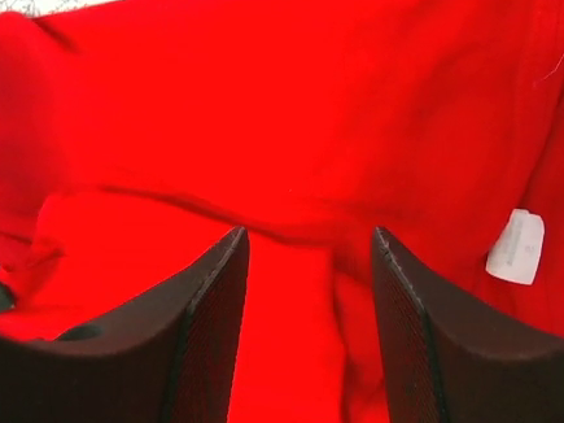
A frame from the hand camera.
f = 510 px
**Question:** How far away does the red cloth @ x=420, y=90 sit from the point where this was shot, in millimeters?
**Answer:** 187 millimeters

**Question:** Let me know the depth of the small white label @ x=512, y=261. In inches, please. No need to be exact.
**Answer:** 7 inches

